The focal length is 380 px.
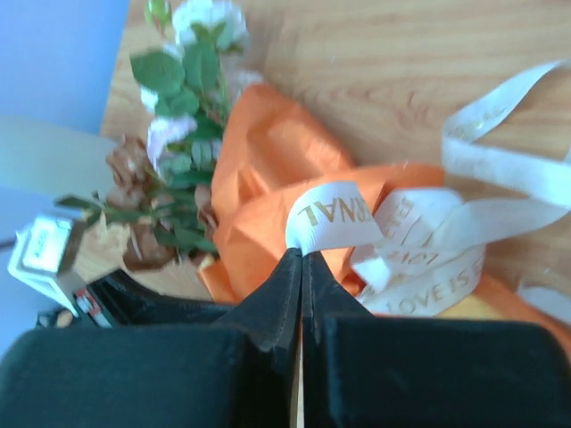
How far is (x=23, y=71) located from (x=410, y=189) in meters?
0.61

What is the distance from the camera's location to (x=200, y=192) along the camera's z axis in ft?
1.09

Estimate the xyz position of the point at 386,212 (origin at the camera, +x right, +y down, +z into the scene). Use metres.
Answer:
(0.060, -0.001, 0.224)

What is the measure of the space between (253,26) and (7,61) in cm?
38.3

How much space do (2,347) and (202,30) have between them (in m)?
0.60

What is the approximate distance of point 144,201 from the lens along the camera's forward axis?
1.202 ft

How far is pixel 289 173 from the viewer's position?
11.04 inches

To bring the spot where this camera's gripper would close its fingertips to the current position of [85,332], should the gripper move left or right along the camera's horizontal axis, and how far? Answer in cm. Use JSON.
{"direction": "left", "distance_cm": 1.9}

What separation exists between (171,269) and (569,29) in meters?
0.44

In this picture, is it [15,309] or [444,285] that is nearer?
[444,285]

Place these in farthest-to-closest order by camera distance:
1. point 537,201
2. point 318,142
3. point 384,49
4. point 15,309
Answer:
point 15,309 > point 384,49 > point 318,142 > point 537,201

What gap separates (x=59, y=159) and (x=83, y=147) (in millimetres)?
35

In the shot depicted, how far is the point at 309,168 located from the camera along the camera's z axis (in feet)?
0.95

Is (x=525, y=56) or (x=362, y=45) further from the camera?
(x=362, y=45)

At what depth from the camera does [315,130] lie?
0.982 ft

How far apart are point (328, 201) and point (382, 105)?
0.697ft

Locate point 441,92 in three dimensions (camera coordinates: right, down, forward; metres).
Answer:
(0.122, -0.095, 0.291)

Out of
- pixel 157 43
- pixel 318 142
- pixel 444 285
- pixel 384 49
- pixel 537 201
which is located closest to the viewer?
pixel 444 285

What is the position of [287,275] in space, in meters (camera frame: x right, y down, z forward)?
(0.001, 0.018, 0.111)

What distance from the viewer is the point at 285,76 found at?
1.291ft

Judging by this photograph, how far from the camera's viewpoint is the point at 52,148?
1.587 feet

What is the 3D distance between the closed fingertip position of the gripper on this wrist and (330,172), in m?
0.14

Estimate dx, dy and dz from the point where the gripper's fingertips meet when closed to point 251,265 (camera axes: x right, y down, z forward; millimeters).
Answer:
(-26, 21, 134)

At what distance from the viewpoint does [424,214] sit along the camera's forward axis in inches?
8.43

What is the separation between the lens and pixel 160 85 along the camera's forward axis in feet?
1.09

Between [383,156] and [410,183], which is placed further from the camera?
[383,156]

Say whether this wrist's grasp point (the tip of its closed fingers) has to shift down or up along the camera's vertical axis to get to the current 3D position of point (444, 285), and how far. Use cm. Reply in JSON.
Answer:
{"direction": "down", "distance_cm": 2.4}
